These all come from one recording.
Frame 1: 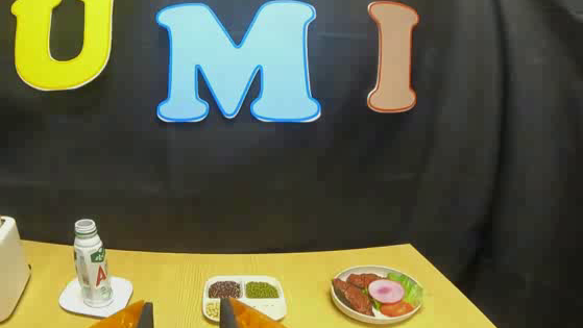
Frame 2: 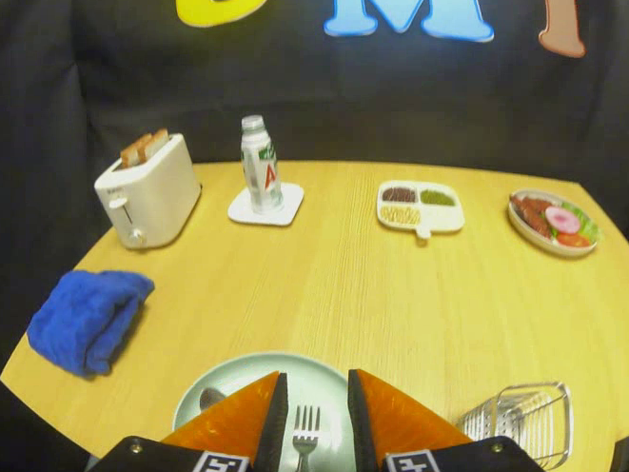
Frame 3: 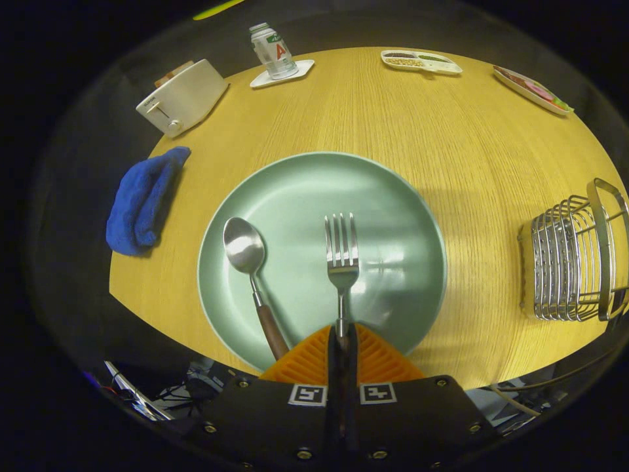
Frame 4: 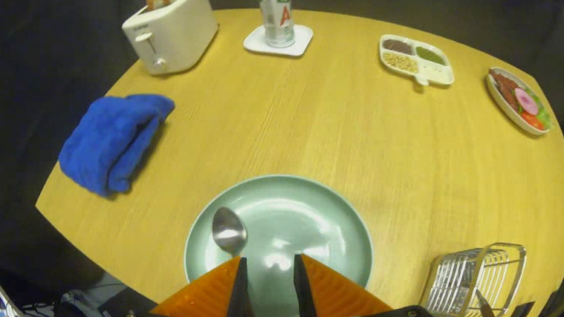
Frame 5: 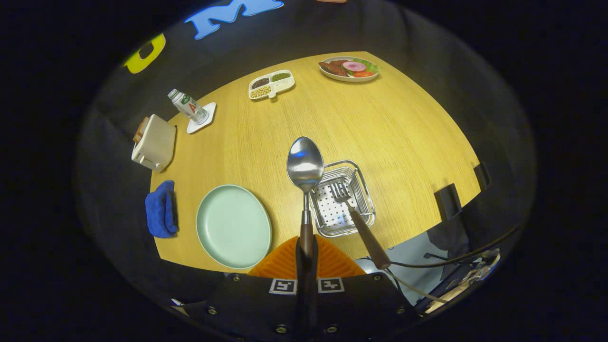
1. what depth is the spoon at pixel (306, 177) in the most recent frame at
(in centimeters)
14.7 cm
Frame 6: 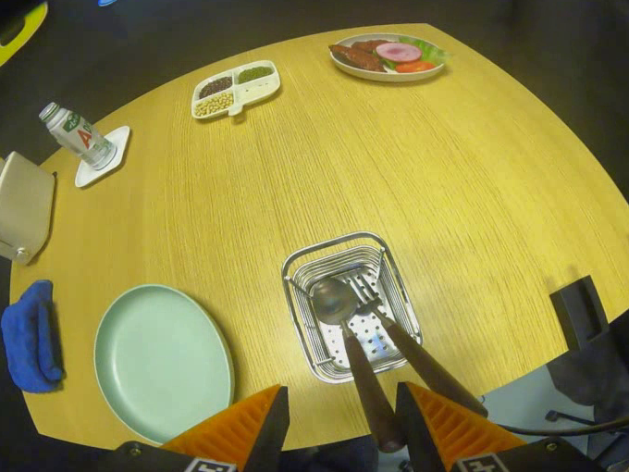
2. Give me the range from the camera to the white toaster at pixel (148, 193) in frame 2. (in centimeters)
41.2 cm
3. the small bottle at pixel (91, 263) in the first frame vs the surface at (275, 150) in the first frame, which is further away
The surface at (275, 150) in the first frame
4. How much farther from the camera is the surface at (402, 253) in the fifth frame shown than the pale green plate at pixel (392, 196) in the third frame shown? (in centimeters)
71.2 cm
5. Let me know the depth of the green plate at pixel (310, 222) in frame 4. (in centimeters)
25.6 cm
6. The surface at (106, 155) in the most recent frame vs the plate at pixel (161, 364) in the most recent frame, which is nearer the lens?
The plate at pixel (161, 364) in the most recent frame
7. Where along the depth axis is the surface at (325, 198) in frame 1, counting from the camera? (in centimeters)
79.1 cm
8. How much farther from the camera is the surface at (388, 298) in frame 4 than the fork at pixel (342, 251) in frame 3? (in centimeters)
4.2 cm
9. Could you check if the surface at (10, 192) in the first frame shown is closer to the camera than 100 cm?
Yes
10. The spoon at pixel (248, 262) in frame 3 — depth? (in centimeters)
17.2 cm
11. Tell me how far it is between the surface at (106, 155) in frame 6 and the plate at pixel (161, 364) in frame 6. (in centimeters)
43.7 cm
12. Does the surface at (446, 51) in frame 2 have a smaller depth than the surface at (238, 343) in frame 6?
No
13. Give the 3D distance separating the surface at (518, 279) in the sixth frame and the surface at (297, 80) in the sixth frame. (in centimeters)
48.0 cm
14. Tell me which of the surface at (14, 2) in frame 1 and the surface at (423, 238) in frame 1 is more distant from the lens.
The surface at (423, 238) in frame 1
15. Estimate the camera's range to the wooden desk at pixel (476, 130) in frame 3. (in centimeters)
16.9 cm
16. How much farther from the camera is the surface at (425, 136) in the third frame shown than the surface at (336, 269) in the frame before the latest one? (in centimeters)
10.9 cm
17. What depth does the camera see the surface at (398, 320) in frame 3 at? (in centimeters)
13.1 cm
